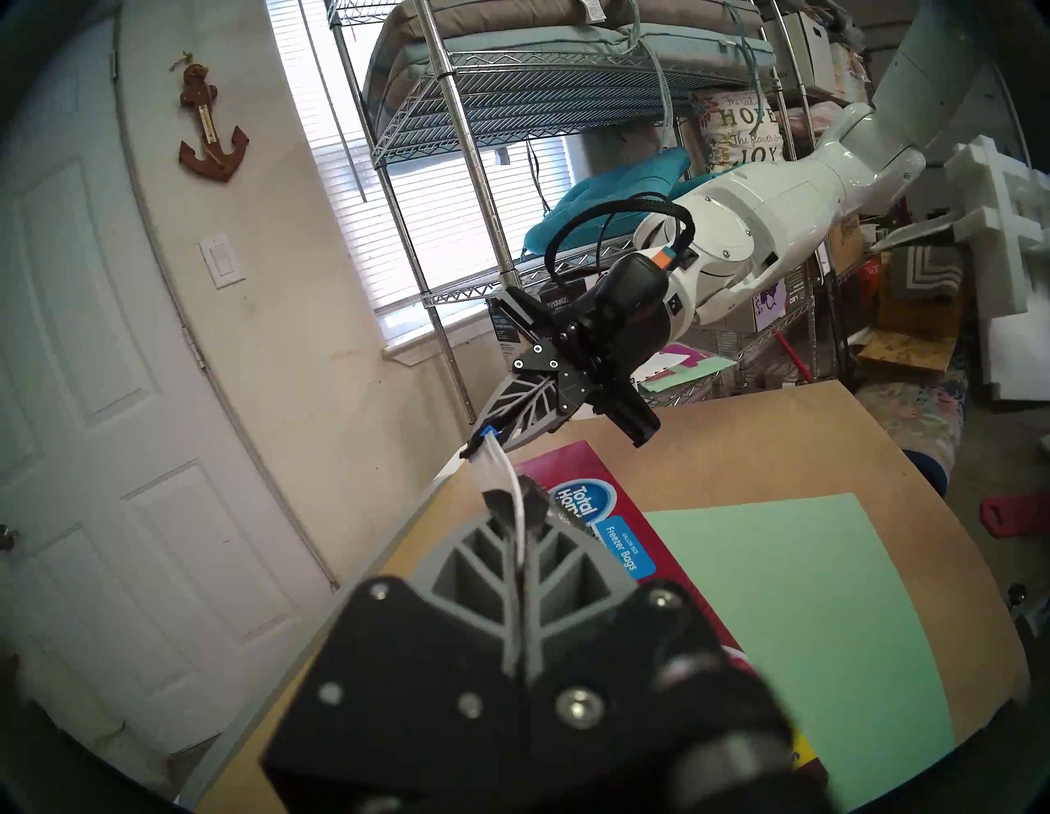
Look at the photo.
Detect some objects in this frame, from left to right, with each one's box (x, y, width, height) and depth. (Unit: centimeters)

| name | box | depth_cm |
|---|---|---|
| wooden anchor decoration | [179, 63, 70, 120] | 67.7 |
| white light switch | [199, 234, 47, 54] | 80.2 |
| window blind | [267, 0, 306, 340] | 112.9 |
| metal wire shelf | [372, 49, 378, 116] | 78.1 |
| folded cushion | [524, 148, 165, 107] | 99.6 |
| green paper sheet | [641, 356, 96, 37] | 95.9 |
| metal wire shelf | [641, 300, 168, 107] | 111.6 |
| green paper sheet | [645, 494, 309, 316] | 21.3 |

